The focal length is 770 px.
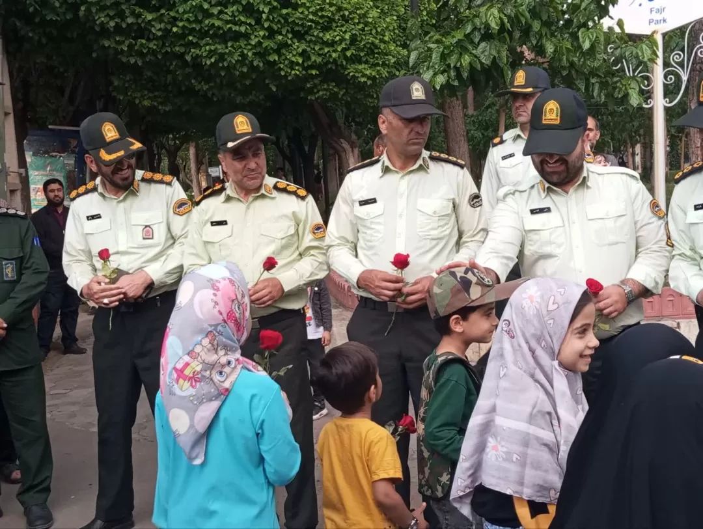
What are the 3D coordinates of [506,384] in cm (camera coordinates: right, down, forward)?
(49, 38, 245)

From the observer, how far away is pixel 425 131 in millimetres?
3707

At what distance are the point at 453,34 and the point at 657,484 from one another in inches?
183

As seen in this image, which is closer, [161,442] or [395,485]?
[161,442]

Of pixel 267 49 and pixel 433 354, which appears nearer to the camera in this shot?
pixel 433 354

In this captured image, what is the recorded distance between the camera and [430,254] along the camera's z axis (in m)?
3.71

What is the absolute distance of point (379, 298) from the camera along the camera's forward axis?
3.62 m

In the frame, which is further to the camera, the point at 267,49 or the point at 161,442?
the point at 267,49

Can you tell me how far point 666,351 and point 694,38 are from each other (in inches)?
299

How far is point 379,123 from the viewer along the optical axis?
386 cm

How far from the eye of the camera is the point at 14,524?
4.40 metres

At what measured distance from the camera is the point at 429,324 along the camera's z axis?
3.63 meters

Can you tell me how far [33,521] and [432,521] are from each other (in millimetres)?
2280

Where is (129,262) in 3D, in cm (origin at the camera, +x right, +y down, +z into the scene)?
(-119, -1, 415)

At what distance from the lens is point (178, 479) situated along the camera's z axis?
2662 millimetres

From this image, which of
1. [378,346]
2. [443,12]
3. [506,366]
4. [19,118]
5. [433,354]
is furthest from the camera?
[19,118]

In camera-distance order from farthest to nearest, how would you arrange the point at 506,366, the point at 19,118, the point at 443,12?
1. the point at 19,118
2. the point at 443,12
3. the point at 506,366

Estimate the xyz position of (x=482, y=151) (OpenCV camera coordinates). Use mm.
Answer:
(3273, -2826, 19328)

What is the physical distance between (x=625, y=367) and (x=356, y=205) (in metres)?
2.06

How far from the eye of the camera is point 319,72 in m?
13.0

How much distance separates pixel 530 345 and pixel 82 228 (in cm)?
273

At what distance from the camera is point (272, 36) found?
1188 centimetres

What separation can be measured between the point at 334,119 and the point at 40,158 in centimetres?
762
